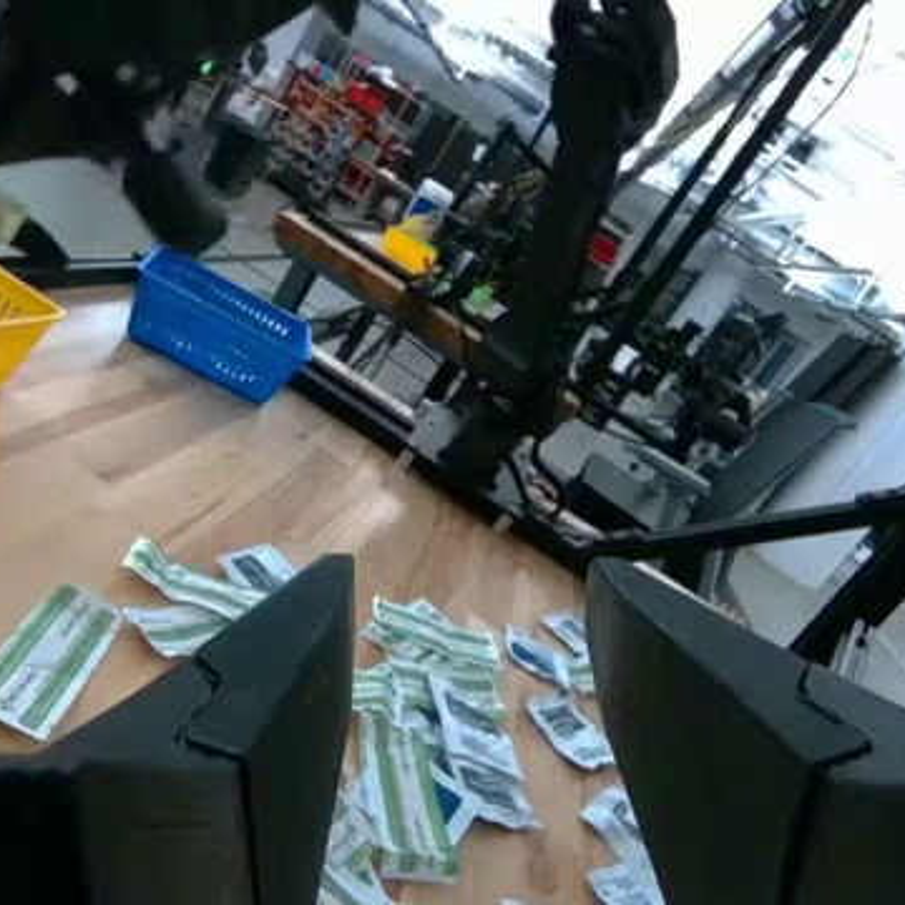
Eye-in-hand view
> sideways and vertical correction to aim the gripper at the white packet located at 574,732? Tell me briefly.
Shift 0.097 m right and 0.270 m down.
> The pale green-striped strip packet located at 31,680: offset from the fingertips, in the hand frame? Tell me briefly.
You'd move 0.149 m left, 0.127 m down and 0.163 m forward.
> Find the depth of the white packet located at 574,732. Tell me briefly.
Looks like 0.496 m.
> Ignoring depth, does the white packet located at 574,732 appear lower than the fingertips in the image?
Yes.
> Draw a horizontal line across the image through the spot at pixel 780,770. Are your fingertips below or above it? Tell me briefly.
The fingertips appear above the spot at pixel 780,770 in the image.
